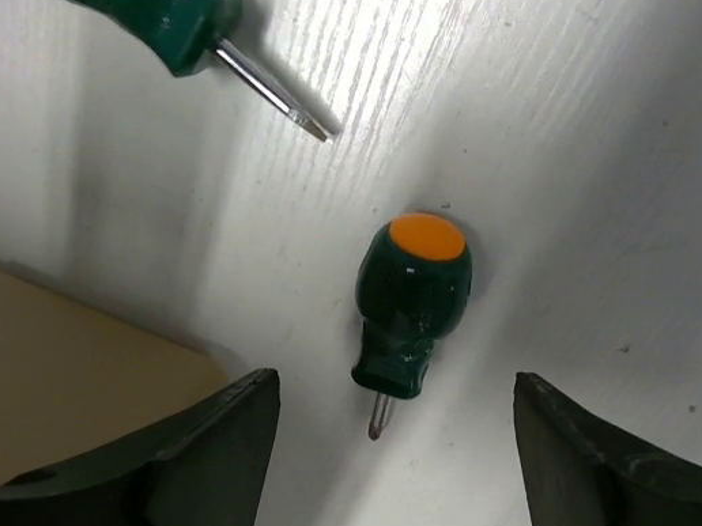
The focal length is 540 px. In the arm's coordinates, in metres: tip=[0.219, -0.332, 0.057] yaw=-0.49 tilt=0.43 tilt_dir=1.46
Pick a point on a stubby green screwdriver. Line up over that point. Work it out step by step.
Stubby green screwdriver: pixel (415, 271)
Where the gripper would land: (405, 352)
Error right in the picture ≈ 0.005 m
Error up in the picture ≈ 0.029 m
Picture right, in the arm's axes = (cos(yaw), sin(yaw)) = (cos(-0.49), sin(-0.49)) = (0.882, -0.471)
Picture up, in the arm's axes = (-sin(yaw), cos(yaw)) = (0.471, 0.882)
Move = error right * picture right + error up * picture up = 0.005 * (0.882, -0.471) + 0.029 * (0.471, 0.882) = (0.018, 0.023) m
Goal = tip + move = (0.219, -0.332) + (0.018, 0.023) = (0.237, -0.309) m
Length of the move = sqrt(0.018^2 + 0.023^2) = 0.029 m
Lined up before the move (within 0.02 m)? 0.029 >= 0.02, so no
